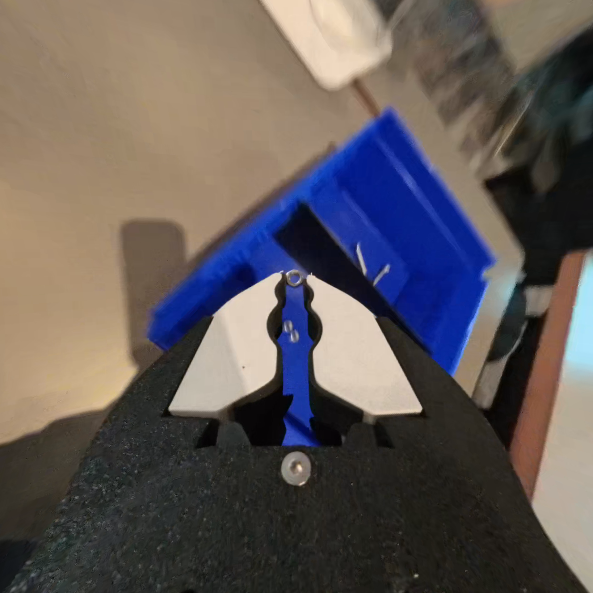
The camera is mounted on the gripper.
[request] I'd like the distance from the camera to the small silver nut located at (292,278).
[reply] 0.143 meters
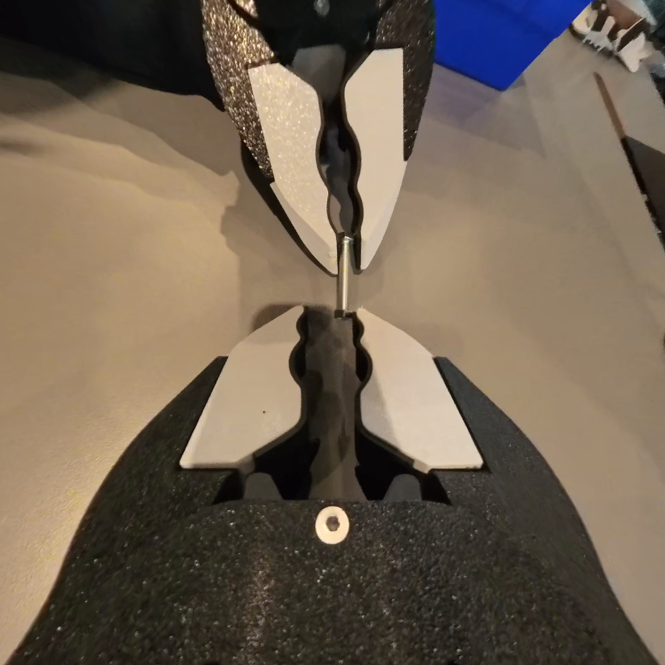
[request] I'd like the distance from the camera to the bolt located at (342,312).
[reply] 0.146 meters
